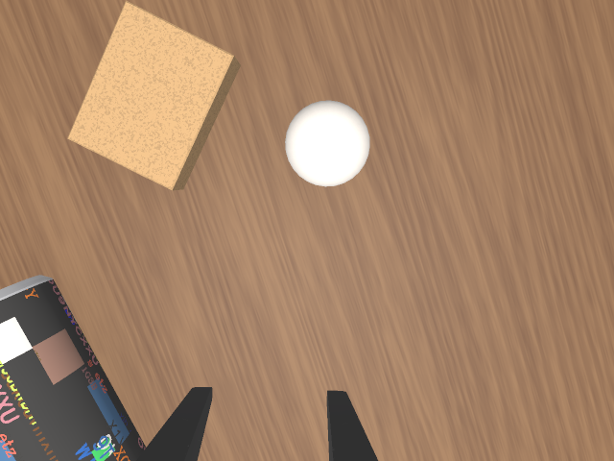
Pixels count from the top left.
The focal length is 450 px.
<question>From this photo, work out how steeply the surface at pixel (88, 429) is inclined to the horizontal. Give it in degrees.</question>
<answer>59°.</answer>
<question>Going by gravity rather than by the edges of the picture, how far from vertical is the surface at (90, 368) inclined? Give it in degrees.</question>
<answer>3°.</answer>
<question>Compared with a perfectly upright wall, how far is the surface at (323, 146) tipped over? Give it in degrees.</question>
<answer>81°.</answer>
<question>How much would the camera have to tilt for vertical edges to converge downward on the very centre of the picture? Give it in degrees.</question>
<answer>7°.</answer>
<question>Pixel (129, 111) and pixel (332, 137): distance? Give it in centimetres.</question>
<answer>10.5 cm.</answer>
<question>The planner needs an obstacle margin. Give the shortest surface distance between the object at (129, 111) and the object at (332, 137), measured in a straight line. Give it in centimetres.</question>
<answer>4.0 cm.</answer>
